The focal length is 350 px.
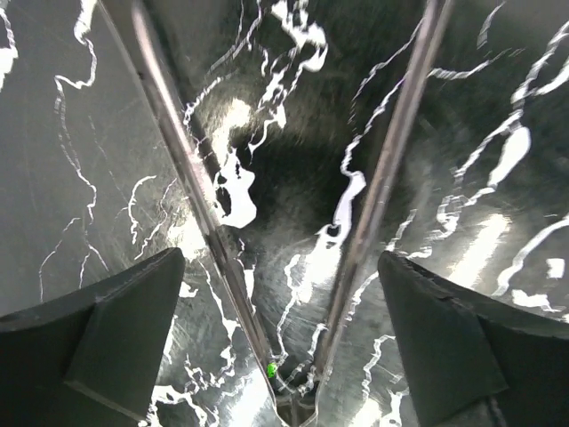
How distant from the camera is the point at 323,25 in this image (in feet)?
0.478

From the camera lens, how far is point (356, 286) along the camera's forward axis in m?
0.182

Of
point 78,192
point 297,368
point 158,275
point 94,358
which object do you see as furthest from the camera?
point 297,368

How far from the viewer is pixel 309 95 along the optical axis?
6.10 inches

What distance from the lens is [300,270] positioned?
18.2 centimetres

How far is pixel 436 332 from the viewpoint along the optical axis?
3.86 inches

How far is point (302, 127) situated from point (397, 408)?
172 millimetres

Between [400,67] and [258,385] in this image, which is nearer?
[400,67]

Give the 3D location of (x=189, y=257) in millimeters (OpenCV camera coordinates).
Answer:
(-51, 22, 185)

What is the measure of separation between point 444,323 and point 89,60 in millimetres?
179

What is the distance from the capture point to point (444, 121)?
15.4cm

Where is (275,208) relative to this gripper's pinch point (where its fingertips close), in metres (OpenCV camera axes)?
(-0.003, -0.023, 0.023)

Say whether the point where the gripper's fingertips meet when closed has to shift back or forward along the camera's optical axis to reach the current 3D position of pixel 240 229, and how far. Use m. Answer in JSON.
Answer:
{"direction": "forward", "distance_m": 0.028}

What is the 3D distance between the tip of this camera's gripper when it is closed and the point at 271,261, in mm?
33

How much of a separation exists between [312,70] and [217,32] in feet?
0.146

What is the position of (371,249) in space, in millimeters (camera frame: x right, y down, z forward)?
(43, 17, 175)

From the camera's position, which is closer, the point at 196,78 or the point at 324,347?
the point at 196,78

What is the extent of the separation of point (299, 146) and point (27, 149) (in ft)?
0.451

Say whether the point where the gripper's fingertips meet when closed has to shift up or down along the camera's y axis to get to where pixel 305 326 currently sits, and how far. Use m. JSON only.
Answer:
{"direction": "down", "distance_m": 0.042}

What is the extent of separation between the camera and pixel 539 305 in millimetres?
177

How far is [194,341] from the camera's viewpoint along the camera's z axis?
0.661ft

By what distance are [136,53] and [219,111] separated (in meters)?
0.045

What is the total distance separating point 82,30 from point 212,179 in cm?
8.7

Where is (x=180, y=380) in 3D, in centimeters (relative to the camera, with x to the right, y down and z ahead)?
(-6.4, 10.0, 21.1)

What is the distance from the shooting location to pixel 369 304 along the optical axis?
18.5 cm

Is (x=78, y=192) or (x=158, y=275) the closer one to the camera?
(x=158, y=275)

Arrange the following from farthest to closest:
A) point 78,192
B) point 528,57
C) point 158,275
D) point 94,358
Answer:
point 78,192
point 528,57
point 158,275
point 94,358
